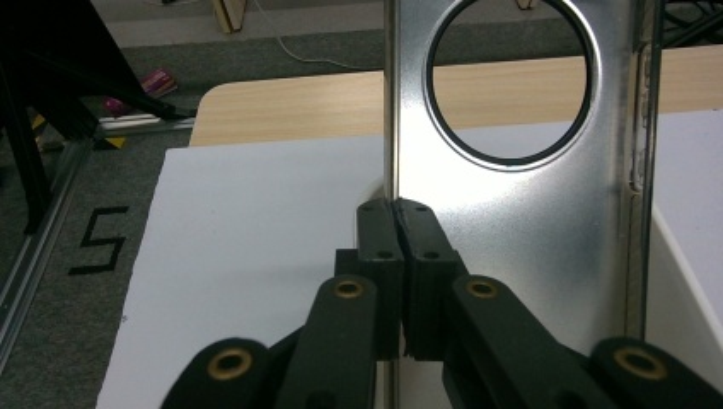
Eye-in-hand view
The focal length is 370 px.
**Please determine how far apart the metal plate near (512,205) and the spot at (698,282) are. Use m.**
0.163m

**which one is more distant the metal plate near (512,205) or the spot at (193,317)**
the spot at (193,317)

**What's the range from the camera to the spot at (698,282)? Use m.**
0.202m

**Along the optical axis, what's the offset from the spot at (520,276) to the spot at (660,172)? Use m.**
0.119m

